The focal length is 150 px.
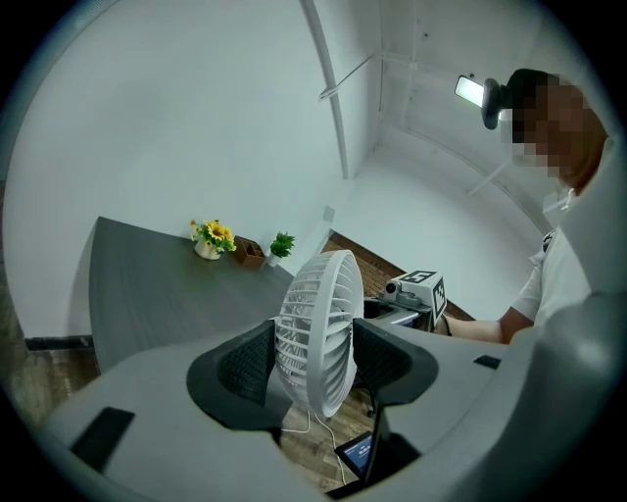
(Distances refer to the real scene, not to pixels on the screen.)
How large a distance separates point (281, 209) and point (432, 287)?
44.83 inches

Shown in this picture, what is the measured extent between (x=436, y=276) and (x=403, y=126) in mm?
2417

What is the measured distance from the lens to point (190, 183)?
501 millimetres

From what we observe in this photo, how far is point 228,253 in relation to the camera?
2.660ft

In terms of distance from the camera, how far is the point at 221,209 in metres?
0.71

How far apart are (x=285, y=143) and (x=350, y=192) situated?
4.682ft

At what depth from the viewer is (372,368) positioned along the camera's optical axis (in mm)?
64

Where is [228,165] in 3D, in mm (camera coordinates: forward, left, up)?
(606, 401, 420)

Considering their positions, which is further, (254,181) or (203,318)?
(254,181)

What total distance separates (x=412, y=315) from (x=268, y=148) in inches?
37.91

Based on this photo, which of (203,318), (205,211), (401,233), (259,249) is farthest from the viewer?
(401,233)

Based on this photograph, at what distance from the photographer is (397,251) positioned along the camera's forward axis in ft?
5.82

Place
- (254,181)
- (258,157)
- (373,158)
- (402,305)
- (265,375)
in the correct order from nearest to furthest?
(265,375), (402,305), (258,157), (254,181), (373,158)

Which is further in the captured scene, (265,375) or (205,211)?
(205,211)

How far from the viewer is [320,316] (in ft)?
0.23

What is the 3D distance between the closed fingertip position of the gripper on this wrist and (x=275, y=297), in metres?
0.66

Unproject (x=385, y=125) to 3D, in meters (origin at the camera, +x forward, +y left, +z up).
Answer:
(1.607, -1.062, 1.818)

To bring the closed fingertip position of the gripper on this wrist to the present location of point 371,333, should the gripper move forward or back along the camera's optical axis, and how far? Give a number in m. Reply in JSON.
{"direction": "back", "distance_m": 0.042}

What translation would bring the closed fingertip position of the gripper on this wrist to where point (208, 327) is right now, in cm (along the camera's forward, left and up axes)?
(20.1, 27.3, -14.3)

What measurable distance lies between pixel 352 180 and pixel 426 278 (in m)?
2.15

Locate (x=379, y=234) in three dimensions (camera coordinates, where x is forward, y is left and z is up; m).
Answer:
(1.858, -0.906, 0.223)

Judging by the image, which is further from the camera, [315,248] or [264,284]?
[315,248]

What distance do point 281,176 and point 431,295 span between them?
1049 millimetres

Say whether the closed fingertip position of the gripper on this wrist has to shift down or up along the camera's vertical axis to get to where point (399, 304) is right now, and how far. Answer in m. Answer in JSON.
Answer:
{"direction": "down", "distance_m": 0.028}

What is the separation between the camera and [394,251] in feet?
5.85

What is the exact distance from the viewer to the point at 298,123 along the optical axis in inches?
30.44

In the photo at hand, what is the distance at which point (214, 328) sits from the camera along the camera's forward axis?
0.32 meters
